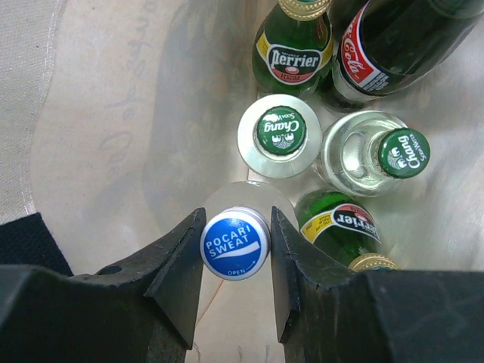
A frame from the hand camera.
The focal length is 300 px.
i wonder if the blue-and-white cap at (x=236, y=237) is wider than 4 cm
no

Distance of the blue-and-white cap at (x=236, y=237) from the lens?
117 mm

